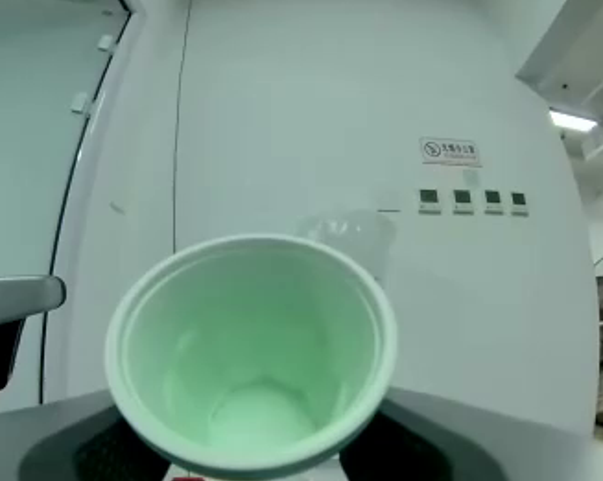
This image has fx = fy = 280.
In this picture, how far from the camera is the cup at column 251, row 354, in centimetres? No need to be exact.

Around 10 cm.

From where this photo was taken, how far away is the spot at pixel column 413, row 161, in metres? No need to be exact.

1.09 m or so.

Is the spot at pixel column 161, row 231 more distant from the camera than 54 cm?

yes

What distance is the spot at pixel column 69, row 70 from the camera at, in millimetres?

It's roughly 740 mm from the lens.

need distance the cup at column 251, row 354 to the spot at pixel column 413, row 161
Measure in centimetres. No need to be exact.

About 115 cm apart.

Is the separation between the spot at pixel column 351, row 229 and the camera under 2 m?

yes

